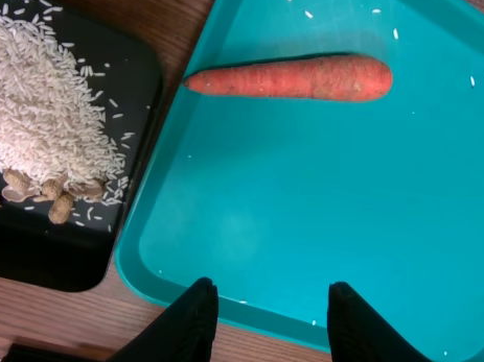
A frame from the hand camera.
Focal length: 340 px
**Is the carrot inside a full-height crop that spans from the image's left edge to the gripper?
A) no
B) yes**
A) no

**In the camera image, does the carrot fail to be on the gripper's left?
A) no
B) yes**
B) yes

